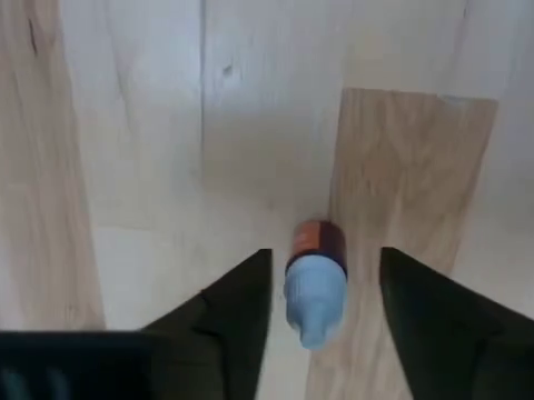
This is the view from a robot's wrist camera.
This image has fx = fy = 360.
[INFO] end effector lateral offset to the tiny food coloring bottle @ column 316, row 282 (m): left 0.005
